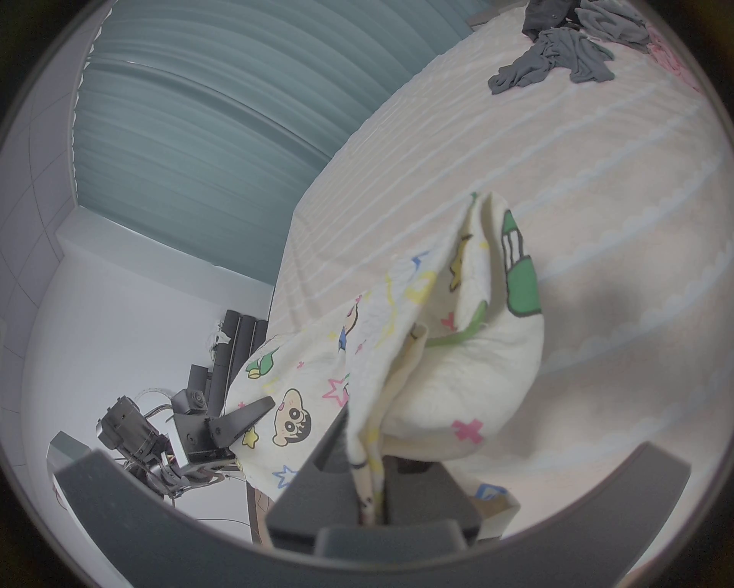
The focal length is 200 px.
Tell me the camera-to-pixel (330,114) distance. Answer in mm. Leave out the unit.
966
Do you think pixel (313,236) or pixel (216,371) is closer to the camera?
pixel (313,236)
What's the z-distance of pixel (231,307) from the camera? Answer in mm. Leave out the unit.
1870
